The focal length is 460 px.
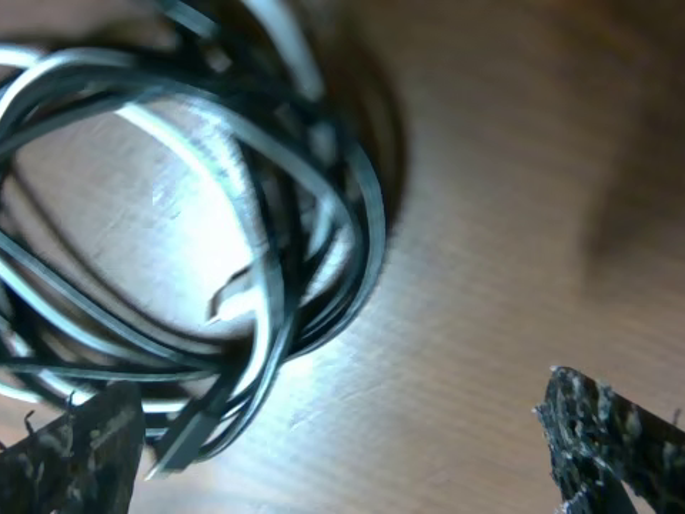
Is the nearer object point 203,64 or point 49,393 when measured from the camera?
point 203,64

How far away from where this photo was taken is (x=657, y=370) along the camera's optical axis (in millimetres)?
125

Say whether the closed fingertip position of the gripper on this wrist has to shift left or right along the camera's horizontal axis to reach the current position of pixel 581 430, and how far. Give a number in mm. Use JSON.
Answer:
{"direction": "right", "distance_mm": 43}

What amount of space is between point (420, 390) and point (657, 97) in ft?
0.312

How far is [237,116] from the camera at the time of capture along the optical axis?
0.099 meters

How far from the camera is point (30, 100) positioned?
109 mm

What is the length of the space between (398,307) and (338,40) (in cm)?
6.8

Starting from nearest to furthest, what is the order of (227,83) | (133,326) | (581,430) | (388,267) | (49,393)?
(581,430) < (227,83) < (388,267) < (133,326) < (49,393)

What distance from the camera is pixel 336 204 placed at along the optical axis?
0.356 feet

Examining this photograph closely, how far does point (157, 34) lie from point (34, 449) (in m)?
0.084

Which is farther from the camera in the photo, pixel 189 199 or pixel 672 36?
pixel 189 199

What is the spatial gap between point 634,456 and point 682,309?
64mm

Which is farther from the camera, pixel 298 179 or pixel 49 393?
pixel 49 393

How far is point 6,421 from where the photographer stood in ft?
0.608

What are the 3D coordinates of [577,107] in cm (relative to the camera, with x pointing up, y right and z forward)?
(3.1, 4.8, 9.5)

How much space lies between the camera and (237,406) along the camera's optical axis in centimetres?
14.4

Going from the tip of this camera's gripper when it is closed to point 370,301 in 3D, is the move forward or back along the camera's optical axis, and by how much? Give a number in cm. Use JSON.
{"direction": "forward", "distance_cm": 3.3}

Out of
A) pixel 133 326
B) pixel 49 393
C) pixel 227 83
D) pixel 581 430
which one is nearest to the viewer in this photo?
pixel 581 430

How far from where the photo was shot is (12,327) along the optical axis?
0.497ft

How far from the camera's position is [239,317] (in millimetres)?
138

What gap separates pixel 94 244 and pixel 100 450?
0.240 ft

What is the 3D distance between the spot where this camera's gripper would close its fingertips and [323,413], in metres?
0.061

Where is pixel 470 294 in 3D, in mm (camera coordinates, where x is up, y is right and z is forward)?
(-10, 33, 121)

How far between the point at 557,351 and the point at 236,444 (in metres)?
0.114

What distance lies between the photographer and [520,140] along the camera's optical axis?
0.328 ft

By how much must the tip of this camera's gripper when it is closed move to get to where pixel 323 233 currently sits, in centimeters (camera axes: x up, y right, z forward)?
(4.0, -0.2, 2.2)

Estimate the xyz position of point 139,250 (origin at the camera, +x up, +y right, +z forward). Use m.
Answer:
(0.002, -0.058, 0.131)
